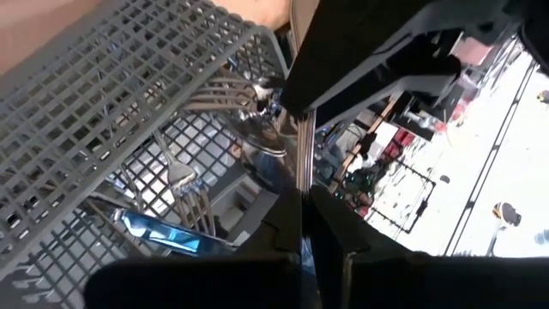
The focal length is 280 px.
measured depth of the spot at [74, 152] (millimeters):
171
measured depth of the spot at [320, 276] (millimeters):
79
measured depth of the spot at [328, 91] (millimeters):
109
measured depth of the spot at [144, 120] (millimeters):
175
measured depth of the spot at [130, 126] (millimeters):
175
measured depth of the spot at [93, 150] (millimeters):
170
